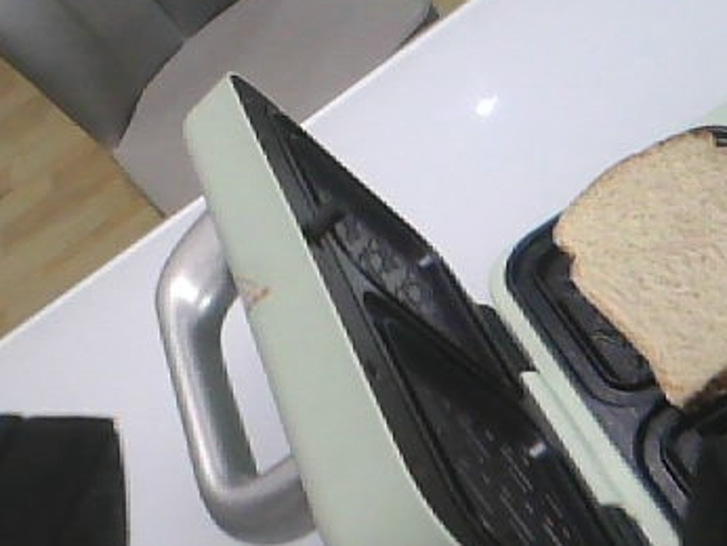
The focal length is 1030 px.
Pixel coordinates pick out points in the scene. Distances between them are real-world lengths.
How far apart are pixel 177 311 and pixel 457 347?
0.342ft

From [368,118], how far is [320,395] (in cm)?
50.6

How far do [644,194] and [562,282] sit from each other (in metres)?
0.057

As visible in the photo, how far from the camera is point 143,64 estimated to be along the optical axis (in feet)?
5.193

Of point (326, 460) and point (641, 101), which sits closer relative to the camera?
point (326, 460)

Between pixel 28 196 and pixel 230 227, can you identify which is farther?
pixel 28 196

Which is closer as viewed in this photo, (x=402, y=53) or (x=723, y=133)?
(x=723, y=133)

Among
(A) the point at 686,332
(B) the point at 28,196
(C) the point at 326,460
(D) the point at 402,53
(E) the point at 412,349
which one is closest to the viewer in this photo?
(C) the point at 326,460

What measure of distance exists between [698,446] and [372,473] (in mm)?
214

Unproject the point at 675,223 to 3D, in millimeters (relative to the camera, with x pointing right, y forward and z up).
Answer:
(143, 467, 23)

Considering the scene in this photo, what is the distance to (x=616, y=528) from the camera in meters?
0.387

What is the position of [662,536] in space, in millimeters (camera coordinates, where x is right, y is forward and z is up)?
(116, 398, -102)

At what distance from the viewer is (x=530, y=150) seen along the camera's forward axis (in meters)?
0.650

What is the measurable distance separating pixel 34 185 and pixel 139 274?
199.0 cm

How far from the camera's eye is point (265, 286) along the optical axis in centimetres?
30.9

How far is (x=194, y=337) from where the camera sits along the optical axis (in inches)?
13.80

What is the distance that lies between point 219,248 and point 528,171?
32.1cm

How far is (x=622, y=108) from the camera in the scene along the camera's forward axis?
63.1cm

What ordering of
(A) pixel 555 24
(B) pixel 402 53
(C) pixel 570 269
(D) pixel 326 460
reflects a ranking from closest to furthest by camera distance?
(D) pixel 326 460 → (C) pixel 570 269 → (A) pixel 555 24 → (B) pixel 402 53

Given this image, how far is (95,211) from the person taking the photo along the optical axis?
242.7cm

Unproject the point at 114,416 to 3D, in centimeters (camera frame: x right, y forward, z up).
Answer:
(-16.3, 68.7, -9.5)

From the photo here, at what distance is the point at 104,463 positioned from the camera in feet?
0.327

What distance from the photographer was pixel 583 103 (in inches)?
25.64
